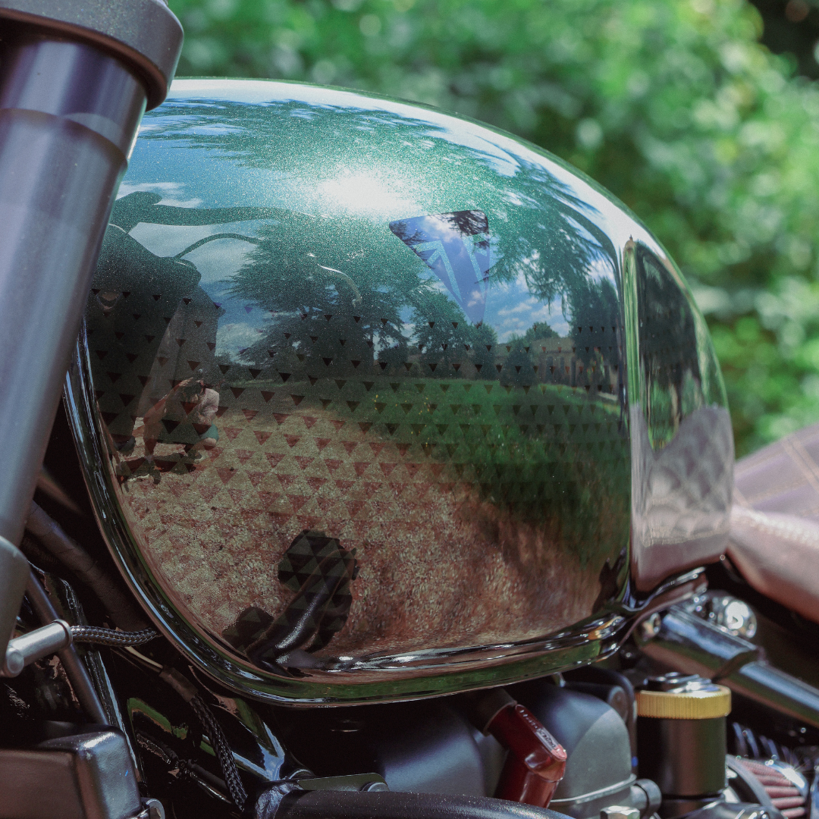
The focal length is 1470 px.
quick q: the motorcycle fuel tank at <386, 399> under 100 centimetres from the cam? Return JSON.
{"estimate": true}
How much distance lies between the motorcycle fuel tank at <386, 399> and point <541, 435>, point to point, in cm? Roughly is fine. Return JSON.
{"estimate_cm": 11}
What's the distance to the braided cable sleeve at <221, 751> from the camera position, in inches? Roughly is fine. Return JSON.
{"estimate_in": 33}
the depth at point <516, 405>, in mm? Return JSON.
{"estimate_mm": 864}
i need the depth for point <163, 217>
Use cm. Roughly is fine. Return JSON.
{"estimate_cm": 80}
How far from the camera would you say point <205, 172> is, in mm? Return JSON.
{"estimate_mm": 824}
